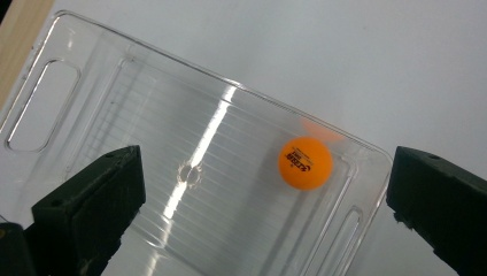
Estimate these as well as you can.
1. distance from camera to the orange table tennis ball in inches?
~6.9 inches
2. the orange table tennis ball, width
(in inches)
~1.5 inches
